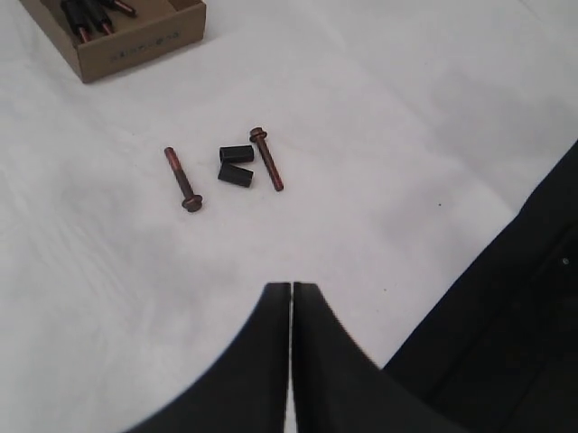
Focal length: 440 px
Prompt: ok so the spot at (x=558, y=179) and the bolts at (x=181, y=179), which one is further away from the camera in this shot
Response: the spot at (x=558, y=179)

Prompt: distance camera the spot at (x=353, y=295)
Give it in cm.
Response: 44 centimetres

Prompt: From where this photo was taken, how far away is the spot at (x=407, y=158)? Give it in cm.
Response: 53 centimetres

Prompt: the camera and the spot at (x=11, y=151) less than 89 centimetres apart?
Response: yes

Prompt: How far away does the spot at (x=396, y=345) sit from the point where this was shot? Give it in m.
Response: 0.43 metres

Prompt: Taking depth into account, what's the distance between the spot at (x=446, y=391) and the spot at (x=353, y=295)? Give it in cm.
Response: 12 centimetres

